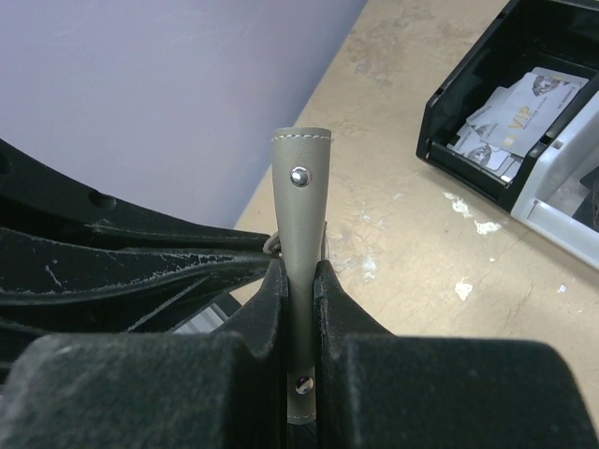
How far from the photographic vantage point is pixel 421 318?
39.3cm

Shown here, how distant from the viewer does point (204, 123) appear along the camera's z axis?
516mm

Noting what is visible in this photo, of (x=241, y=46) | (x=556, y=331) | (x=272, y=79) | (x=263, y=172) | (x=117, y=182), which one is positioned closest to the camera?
(x=556, y=331)

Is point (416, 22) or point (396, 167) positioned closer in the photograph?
point (396, 167)

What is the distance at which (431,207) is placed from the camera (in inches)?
16.54

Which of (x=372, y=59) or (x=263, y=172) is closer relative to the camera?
(x=372, y=59)

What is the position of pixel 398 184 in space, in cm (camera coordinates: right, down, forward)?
(11.4, -5.5, 45.1)

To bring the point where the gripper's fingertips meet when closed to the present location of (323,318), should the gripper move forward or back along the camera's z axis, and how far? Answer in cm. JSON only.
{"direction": "back", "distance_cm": 6.1}

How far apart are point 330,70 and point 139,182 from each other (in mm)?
328

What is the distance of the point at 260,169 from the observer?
61.0 centimetres

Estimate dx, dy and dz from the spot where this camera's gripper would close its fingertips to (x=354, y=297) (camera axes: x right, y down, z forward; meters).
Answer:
(0.060, 0.067, 0.294)

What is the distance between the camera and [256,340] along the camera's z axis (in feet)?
0.24

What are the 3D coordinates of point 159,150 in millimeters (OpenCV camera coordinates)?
(-196, -106, 491)

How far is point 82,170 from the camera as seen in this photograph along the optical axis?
17.24 inches

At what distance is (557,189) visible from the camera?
1.110 feet

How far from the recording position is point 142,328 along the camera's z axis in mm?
151

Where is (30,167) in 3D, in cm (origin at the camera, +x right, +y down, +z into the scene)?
(-8.6, -1.9, 11.4)

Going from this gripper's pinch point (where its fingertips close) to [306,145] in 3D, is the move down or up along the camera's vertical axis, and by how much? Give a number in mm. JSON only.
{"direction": "up", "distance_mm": 43}

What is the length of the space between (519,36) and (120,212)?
0.43 m

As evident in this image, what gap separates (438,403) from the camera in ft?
0.10

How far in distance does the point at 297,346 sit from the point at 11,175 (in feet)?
0.33

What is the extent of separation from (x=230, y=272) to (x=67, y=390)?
12.9 centimetres

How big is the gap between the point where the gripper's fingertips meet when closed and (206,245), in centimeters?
4.2

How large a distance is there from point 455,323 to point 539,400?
377mm

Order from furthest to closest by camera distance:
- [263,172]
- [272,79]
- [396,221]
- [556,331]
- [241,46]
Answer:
[263,172] > [272,79] > [241,46] > [396,221] > [556,331]

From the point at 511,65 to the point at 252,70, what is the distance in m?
0.33
